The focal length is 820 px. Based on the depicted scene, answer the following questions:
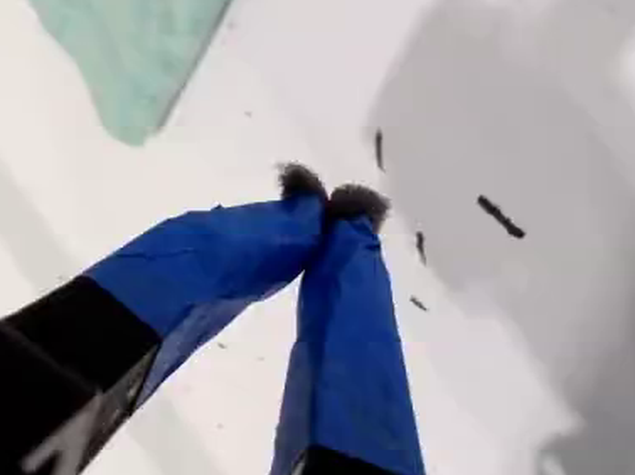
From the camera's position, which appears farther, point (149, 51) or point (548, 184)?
point (149, 51)

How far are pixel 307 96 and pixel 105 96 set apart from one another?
86mm

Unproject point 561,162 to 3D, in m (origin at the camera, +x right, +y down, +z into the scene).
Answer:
(0.056, -0.017, 0.192)

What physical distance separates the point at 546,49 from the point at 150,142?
0.471 ft

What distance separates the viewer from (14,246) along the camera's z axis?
35.6cm

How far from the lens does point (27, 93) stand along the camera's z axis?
0.325 m

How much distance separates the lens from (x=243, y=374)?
0.905 feet

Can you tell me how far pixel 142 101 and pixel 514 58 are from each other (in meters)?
0.132

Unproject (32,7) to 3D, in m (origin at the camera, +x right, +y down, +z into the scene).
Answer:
(-0.103, -0.083, 0.306)

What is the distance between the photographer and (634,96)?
0.588 ft

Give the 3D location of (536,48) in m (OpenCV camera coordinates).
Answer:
(0.050, -0.043, 0.191)

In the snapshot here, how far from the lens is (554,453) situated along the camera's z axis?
20.7 cm

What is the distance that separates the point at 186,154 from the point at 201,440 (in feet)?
0.346

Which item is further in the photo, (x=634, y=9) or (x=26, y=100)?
(x=26, y=100)

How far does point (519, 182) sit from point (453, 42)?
0.123ft

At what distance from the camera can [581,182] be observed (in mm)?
189

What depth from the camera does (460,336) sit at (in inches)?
8.59

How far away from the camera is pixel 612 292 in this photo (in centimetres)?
18.9

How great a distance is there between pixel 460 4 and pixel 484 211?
0.050m

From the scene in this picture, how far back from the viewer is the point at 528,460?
212 millimetres

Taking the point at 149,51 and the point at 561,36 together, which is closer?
the point at 561,36
